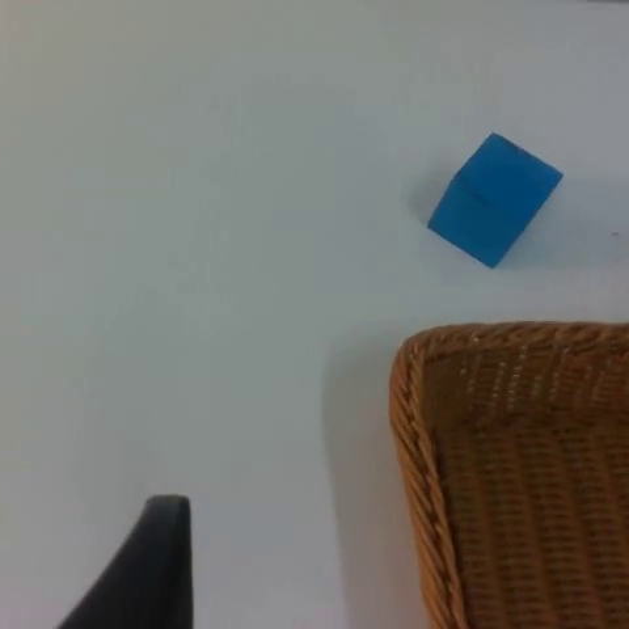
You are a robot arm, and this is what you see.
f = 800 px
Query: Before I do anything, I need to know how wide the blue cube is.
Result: 50 mm
